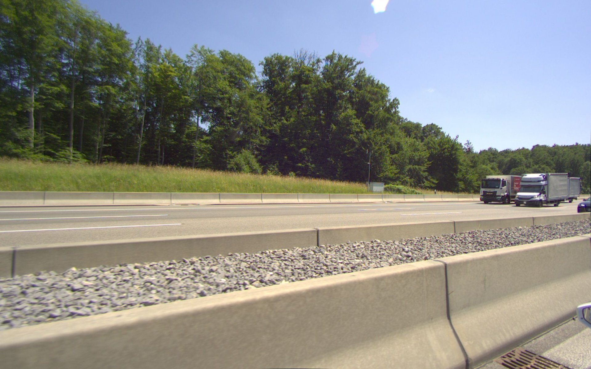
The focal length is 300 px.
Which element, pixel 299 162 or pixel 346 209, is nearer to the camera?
pixel 346 209

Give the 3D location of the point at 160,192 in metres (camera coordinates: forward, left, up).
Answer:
(21.36, 9.64, -0.41)

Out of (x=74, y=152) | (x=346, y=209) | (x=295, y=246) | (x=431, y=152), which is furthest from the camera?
(x=431, y=152)

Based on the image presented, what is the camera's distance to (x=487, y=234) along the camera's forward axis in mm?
5578

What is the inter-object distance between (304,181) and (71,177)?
21568 mm

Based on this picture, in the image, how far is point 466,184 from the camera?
66.8 m

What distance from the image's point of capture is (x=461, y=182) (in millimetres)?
65036

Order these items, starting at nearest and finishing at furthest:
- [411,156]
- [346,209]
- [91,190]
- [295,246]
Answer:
[295,246], [346,209], [91,190], [411,156]

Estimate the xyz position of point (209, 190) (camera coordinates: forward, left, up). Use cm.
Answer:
(2699, 784, -32)

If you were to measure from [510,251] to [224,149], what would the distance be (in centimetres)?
5127

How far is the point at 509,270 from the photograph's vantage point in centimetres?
329

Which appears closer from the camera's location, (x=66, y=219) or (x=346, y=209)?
(x=66, y=219)

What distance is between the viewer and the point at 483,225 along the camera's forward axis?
7.07 meters

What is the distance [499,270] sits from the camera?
3.15 m

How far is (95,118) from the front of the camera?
59936mm

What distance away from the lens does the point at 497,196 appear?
113ft

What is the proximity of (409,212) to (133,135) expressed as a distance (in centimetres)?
5898

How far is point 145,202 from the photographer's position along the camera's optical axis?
2013cm

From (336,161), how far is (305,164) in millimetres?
5504

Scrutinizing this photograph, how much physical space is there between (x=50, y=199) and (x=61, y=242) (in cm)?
1455

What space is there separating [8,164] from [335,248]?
3043cm

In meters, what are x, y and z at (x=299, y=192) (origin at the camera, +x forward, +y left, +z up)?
(27.21, -0.13, -0.48)

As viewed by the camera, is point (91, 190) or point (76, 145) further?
point (76, 145)
